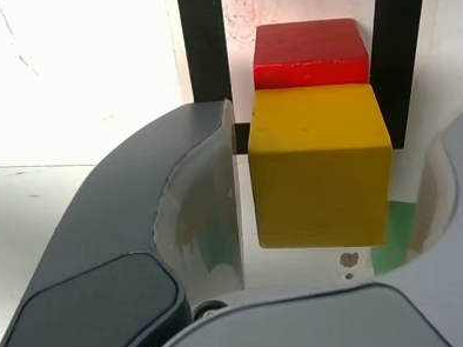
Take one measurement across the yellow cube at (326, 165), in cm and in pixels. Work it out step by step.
Physical span: about 3.9 cm
Endpoints: (250, 167), (390, 164)
Span in the image = sqrt((390 - 250)^2 + (167 - 164)^2) = 140 px
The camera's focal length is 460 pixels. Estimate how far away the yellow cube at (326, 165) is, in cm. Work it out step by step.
Distance from the camera = focal length * physical span / span in the image = 460 * 3.9 / 140 = 12.8 cm
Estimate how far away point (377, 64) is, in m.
0.196
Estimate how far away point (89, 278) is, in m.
0.073
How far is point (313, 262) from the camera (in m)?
0.270
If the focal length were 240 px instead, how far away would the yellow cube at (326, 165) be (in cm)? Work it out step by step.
Distance from the camera = focal length * physical span / span in the image = 240 * 3.9 / 140 = 6.7 cm
